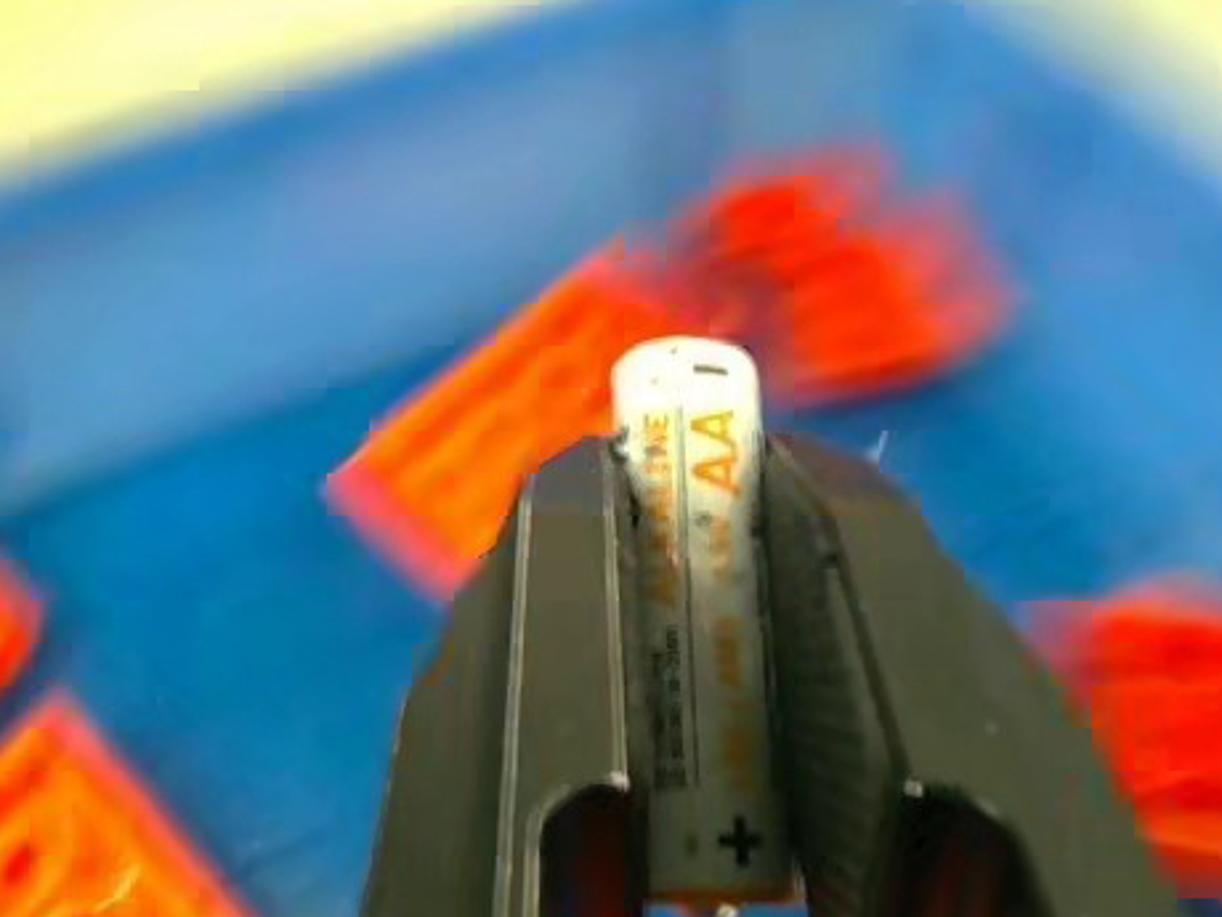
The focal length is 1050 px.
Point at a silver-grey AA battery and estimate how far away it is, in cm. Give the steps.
Pixel: (697, 596)
Opposite edges: (682, 337), (718, 899)
Span in pixels = √((718 − 682)² + (899 − 337)²) = 563 px
Actual span ≈ 4.5 cm
Depth = focal length × actual span / span in pixels = 1050 × 4.5 / 563 = 8.4 cm
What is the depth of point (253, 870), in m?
0.15
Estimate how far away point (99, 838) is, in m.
0.15
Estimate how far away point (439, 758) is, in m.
0.06
